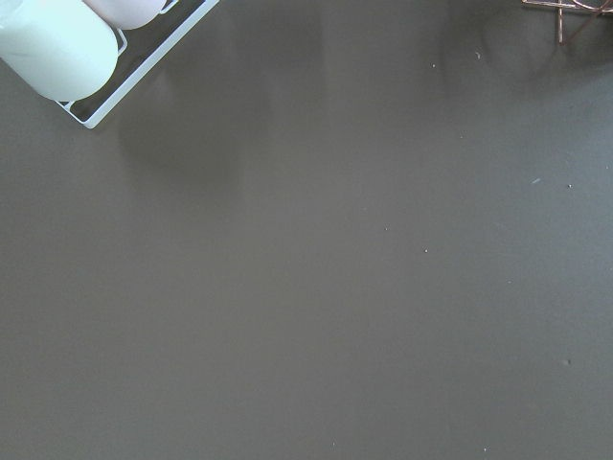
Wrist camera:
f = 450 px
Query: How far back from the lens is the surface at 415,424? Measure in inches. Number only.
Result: 15.5
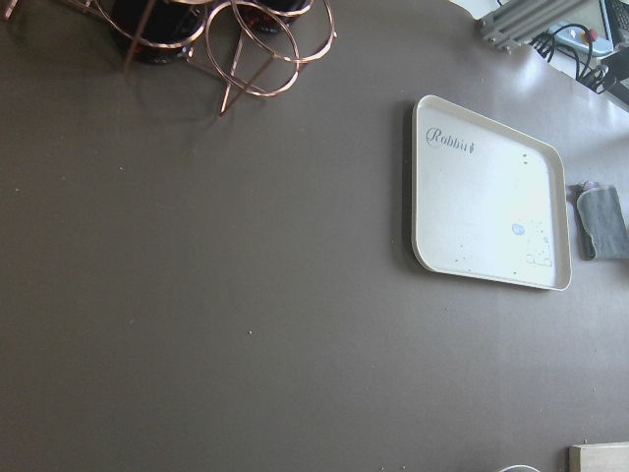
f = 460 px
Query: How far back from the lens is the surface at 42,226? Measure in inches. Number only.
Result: 13.1
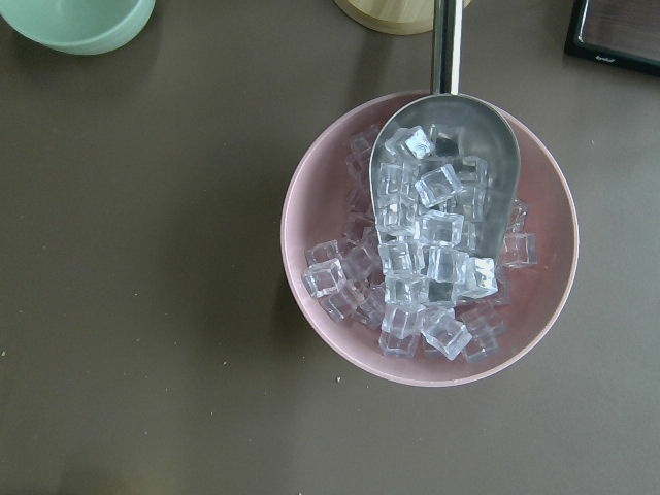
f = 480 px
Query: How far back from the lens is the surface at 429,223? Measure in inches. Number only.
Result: 12.2
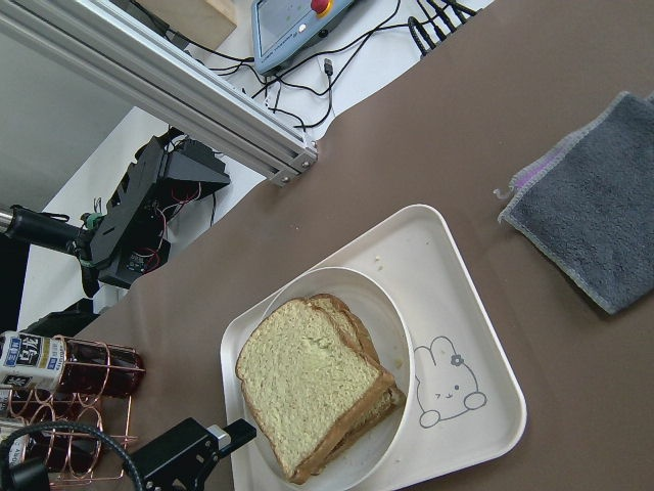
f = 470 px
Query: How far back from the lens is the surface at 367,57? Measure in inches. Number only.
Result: 28.2
